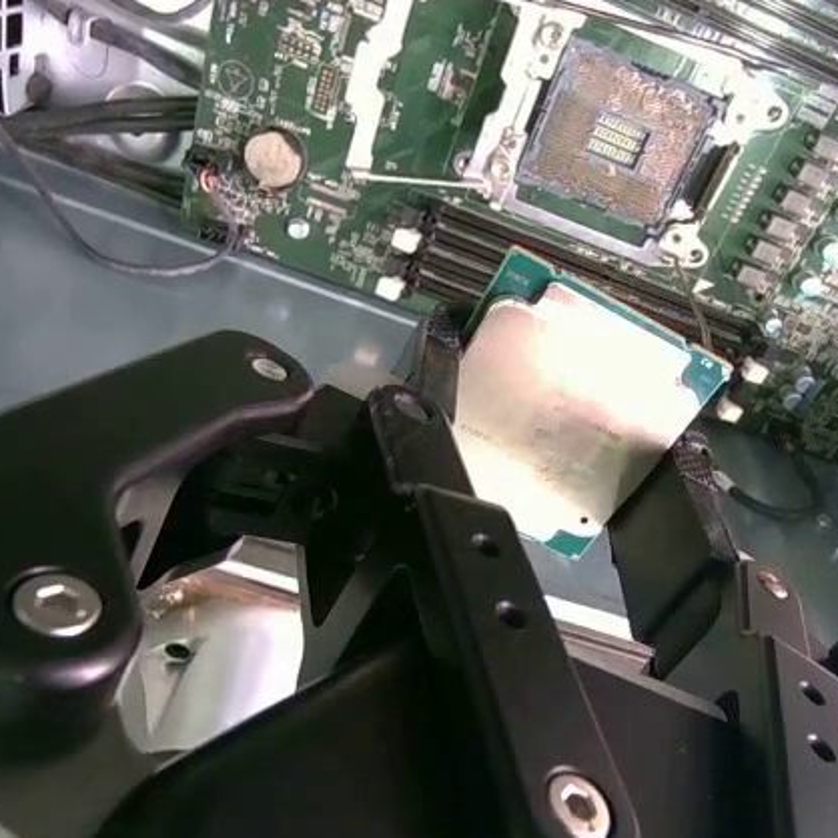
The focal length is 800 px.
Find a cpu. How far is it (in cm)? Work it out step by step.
Pixel: (582, 395)
Opposite edges: (477, 329), (649, 471)
Apparent size = √((649 - 477)² + (471 - 329)²) = 223 px
Real size ≈ 4.3 cm
Distance from the camera = focal length · real size / apparent size = 800 · 4.3 / 223 = 15.4 cm
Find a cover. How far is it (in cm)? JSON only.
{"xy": [383, 63], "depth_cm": 27.0}
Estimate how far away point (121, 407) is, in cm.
8.9
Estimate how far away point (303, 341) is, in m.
0.28
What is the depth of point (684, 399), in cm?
14.7
